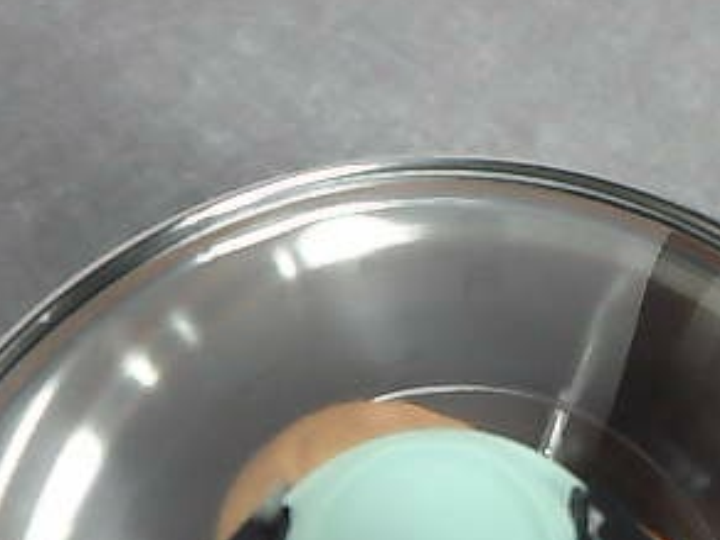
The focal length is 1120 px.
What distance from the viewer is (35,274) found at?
0.370 meters

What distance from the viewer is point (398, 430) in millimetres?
180

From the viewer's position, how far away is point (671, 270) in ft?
0.580

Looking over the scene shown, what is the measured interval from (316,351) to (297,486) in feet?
0.228

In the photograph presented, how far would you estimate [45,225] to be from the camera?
38.0 cm

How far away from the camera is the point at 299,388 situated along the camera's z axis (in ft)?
0.607

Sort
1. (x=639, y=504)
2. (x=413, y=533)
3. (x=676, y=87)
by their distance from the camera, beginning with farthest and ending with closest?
1. (x=676, y=87)
2. (x=639, y=504)
3. (x=413, y=533)

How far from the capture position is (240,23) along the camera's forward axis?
0.418 metres

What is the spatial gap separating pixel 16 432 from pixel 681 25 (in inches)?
12.30

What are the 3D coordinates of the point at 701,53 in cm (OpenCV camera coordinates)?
(12.4, -7.9, 39.8)

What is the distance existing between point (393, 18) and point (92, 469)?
279 millimetres

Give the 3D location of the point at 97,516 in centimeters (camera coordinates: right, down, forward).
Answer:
(-3.9, 3.7, 17.0)

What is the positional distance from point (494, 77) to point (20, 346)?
262mm

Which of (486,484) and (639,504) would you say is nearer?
(486,484)

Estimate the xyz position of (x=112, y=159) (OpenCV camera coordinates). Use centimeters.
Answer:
(-8.5, -3.8, 39.1)

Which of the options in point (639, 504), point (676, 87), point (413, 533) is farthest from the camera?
point (676, 87)

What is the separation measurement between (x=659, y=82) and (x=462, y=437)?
0.998ft

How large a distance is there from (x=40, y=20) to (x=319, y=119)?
115 millimetres

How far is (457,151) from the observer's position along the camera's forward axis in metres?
0.384

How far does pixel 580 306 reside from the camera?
183mm

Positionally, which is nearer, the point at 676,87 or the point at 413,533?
the point at 413,533

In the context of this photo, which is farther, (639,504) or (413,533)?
(639,504)

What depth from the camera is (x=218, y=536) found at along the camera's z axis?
0.175 meters
